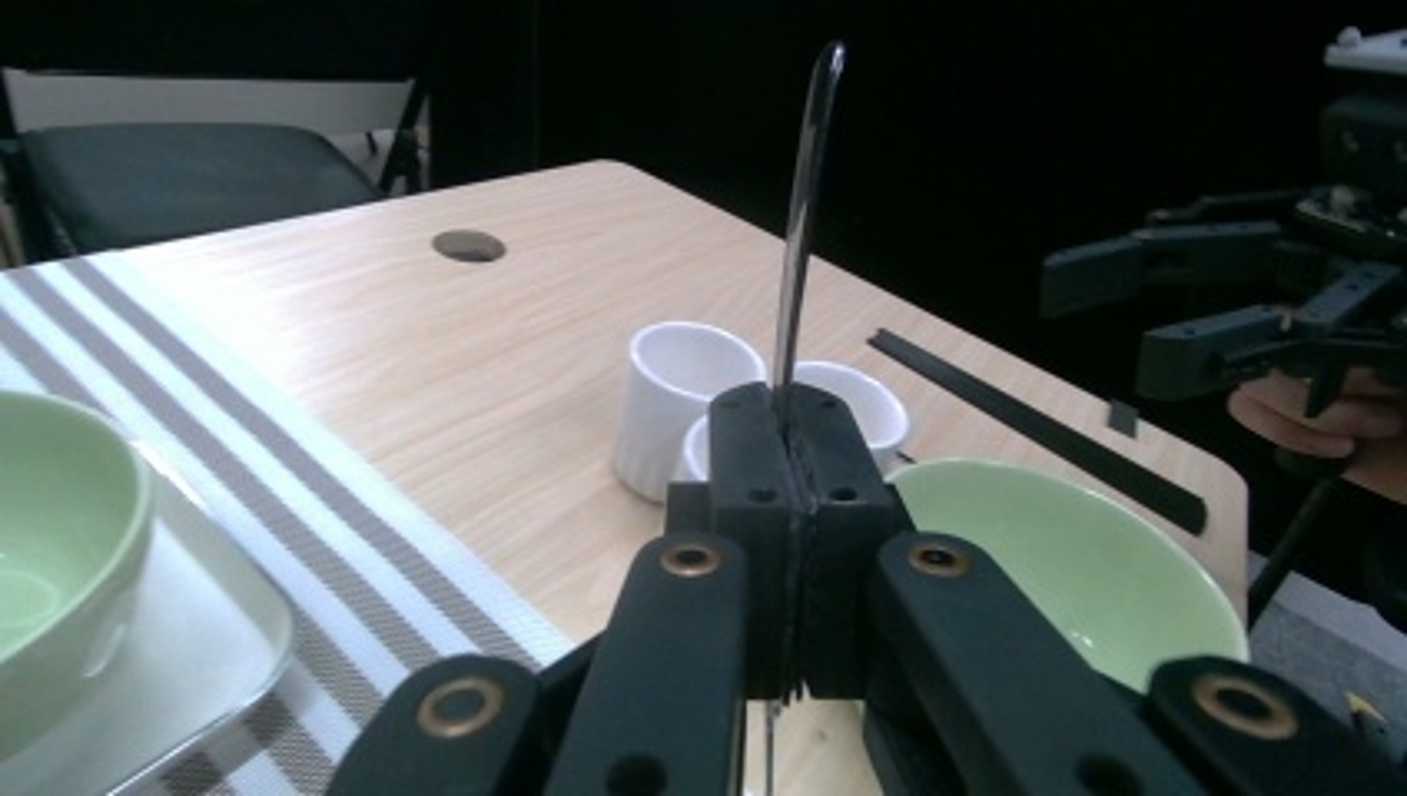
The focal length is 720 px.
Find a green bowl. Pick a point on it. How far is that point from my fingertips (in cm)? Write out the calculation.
Where the fingertips would meet: pixel (766, 445), depth ≈ 11.4 cm
Green bowl: pixel (74, 479), depth ≈ 22.4 cm
Ahead = object depth − fingertip depth = 22.4 − 11.4 = 11.0 cm
Right of the fingertips ≈ -20.7 cm
Down from the fingertips ≈ 1.8 cm
Total distance = √(ahead² + right² + down²) = √(11.0² + (-20.7)² + 1.8²) = 23.5 cm
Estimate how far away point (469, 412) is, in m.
0.363
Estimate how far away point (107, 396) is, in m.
0.316
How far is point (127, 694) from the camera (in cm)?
22.0
